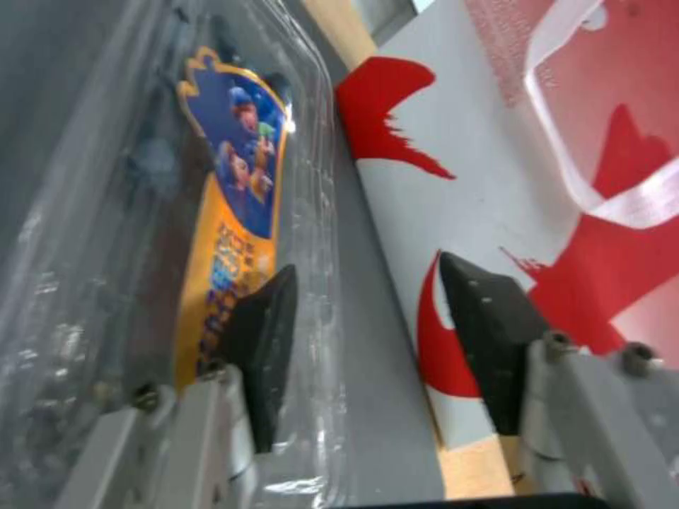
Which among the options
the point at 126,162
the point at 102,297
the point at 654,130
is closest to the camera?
the point at 102,297

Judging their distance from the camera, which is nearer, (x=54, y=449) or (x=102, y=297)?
(x=54, y=449)

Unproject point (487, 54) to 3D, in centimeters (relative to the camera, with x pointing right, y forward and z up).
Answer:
(12.1, 27.8, 12.4)

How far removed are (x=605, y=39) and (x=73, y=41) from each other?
295 millimetres

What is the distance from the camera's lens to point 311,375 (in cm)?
18.5

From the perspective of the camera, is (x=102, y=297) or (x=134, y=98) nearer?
(x=102, y=297)

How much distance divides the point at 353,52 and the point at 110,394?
49.3cm

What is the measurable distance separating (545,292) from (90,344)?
0.274m

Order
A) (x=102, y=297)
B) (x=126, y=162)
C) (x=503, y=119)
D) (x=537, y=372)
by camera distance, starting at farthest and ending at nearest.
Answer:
(x=503, y=119) → (x=126, y=162) → (x=102, y=297) → (x=537, y=372)

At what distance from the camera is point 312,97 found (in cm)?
31.4

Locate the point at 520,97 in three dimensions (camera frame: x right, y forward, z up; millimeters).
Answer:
(137, 259, 91)

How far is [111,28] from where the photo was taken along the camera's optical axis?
147 mm

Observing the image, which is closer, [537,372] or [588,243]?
[537,372]

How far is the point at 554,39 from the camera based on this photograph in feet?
0.705

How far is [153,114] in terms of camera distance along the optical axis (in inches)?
5.90

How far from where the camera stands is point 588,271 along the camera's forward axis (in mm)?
240

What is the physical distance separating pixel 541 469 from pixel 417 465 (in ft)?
0.602

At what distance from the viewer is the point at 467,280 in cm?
11.0

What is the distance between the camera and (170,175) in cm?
14.6

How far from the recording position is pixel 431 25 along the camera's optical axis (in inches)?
12.27

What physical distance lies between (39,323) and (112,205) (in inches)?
1.54

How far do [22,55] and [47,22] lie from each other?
0.060 ft

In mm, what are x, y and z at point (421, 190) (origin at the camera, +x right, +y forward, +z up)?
(72, 301, 44)
